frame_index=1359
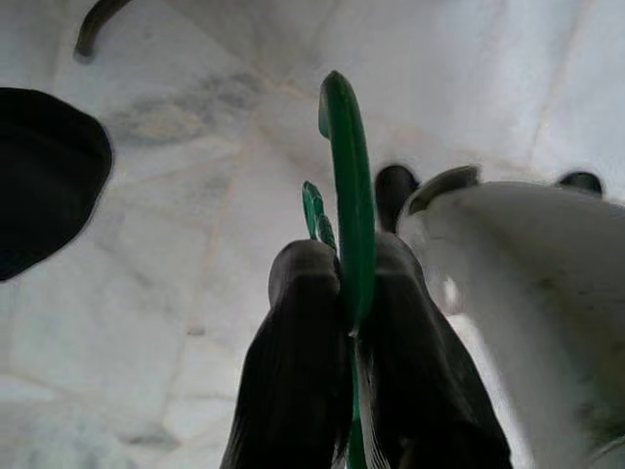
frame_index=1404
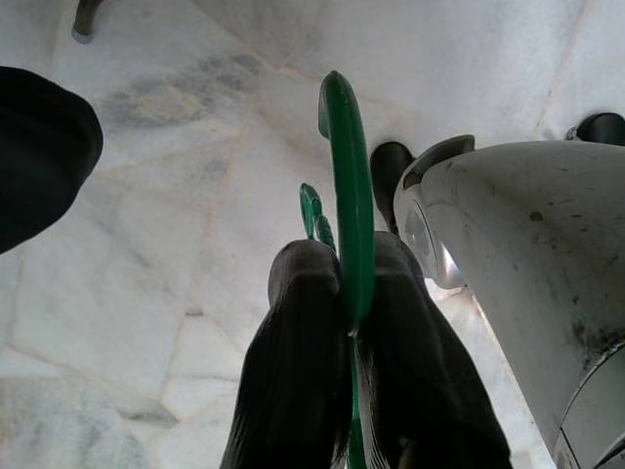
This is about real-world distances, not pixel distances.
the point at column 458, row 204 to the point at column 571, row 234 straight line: 86 mm.
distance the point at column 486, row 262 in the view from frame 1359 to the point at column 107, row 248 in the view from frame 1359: 661 mm.
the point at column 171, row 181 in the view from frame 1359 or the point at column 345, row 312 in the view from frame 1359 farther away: The point at column 171, row 181 in the view from frame 1359.
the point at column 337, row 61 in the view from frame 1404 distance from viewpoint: 569 mm.
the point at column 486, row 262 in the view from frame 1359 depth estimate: 162 mm.
